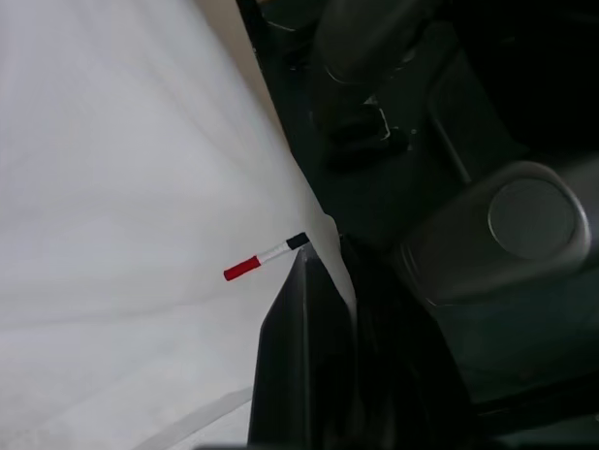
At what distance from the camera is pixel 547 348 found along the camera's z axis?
2.768 feet

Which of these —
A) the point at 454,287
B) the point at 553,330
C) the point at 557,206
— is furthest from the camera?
the point at 553,330

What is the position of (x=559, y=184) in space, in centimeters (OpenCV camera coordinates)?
(18.1, -2.8, 26.4)

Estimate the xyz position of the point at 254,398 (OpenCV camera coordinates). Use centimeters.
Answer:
(-0.7, 2.8, 6.2)

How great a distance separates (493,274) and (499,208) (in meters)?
0.057

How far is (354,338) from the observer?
2.64 inches

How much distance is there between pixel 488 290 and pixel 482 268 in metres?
0.024

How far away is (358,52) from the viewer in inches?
16.06

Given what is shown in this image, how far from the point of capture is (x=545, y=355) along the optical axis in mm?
843

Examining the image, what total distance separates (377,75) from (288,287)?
16.84 inches

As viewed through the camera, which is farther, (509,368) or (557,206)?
(509,368)

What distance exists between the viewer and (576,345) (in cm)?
83.6

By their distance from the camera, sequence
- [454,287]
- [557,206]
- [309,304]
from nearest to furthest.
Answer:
[309,304], [557,206], [454,287]

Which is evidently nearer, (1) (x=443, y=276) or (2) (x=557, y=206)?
(2) (x=557, y=206)

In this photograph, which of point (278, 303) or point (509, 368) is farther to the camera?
point (509, 368)

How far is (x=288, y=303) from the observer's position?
0.229 feet

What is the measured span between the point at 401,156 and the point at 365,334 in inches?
33.57

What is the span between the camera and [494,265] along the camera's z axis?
30.9cm

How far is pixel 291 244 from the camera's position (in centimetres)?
10.9

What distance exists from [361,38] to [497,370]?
0.793m

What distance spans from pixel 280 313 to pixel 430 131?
875mm

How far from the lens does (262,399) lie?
0.199ft

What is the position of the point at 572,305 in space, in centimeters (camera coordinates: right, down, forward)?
(61.1, 18.2, 84.5)
